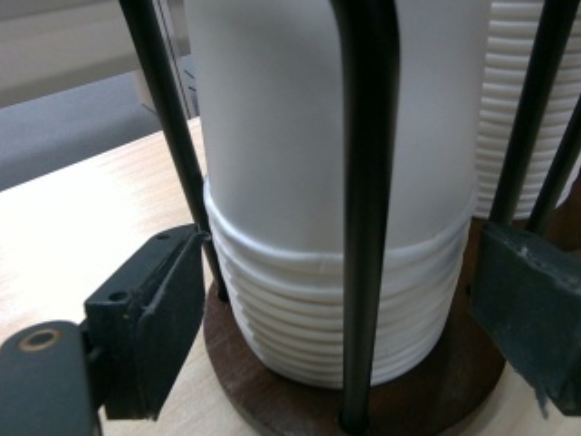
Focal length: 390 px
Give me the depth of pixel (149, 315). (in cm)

About 6.9 centimetres.

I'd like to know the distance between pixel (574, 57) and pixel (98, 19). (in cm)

About 134.7 centimetres.

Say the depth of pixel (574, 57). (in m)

About 0.116 metres.

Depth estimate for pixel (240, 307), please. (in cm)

About 9.8 centimetres.

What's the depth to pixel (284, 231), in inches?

About 2.9 inches.

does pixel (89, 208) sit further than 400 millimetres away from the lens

No.

